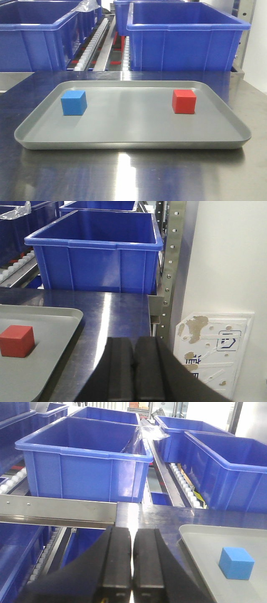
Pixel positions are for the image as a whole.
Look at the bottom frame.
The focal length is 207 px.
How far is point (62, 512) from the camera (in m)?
0.603
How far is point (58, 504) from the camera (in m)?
0.589
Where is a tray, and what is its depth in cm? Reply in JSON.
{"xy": [196, 540], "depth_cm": 41.6}
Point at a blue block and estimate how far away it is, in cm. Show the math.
Pixel: (236, 562)
Edges: (235, 579), (238, 547)
Apparent span = √((238 - 235)² + (579 - 547)²) = 32 px
True span ≈ 4.8 cm
Depth = focal length × true span / apparent span = 207 × 4.8 / 32 = 31.0 cm
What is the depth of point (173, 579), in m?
0.076
